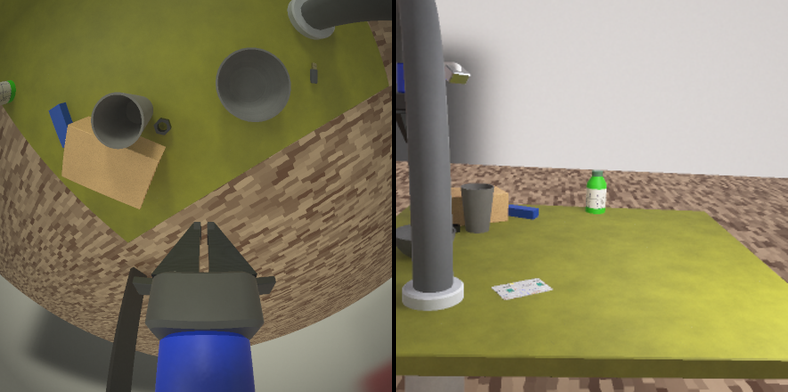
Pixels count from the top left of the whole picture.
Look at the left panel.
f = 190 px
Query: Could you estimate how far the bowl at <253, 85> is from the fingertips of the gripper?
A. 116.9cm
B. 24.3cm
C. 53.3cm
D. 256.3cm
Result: B. 24.3cm
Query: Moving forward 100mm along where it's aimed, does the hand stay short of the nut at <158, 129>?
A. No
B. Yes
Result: B. Yes
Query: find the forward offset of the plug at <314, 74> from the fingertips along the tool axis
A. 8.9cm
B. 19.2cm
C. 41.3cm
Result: B. 19.2cm
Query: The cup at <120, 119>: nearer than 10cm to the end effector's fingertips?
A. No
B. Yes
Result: A. No
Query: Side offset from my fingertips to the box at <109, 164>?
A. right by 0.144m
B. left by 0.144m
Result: B. left by 0.144m
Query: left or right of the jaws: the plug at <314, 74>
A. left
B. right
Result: B. right
